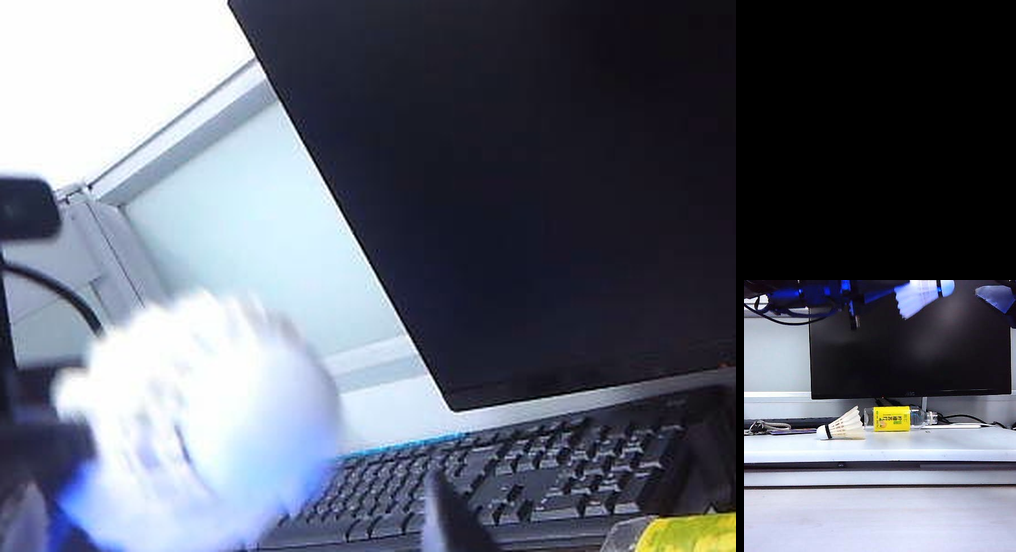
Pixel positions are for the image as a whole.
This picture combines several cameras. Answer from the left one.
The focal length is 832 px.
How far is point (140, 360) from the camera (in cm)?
18.1
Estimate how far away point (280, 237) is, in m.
0.79
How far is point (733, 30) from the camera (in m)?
0.36
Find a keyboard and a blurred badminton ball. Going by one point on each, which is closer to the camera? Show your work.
Keyboard: pixel (528, 481), depth ≈ 54.0 cm
Blurred badminton ball: pixel (198, 426), depth ≈ 16.9 cm
Compare the depths: 16.9 < 54.0
Answer: blurred badminton ball
